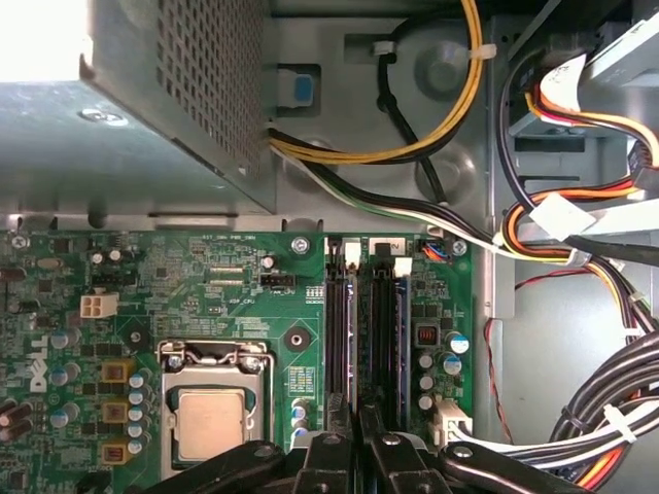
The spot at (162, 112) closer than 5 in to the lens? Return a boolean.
True

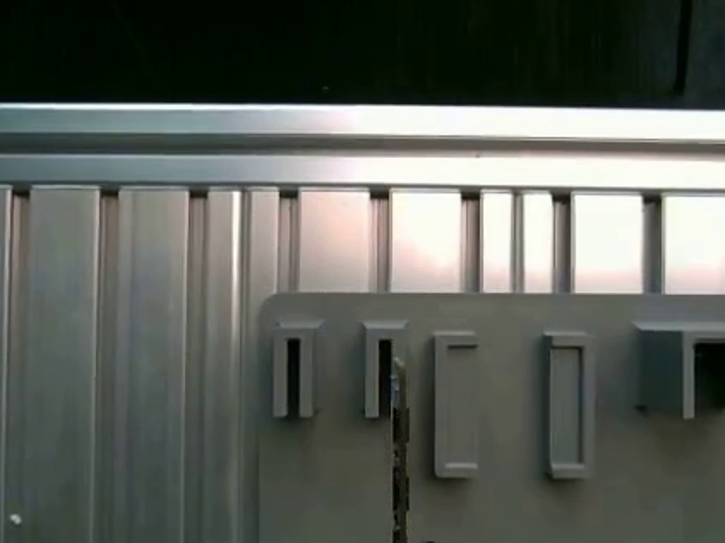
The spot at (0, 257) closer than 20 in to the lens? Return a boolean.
True

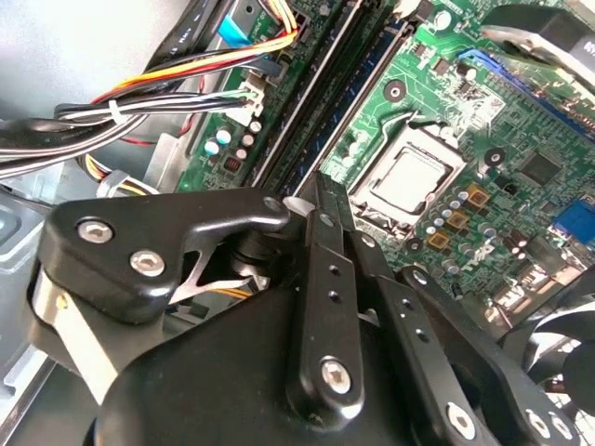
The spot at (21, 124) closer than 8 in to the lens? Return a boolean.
True

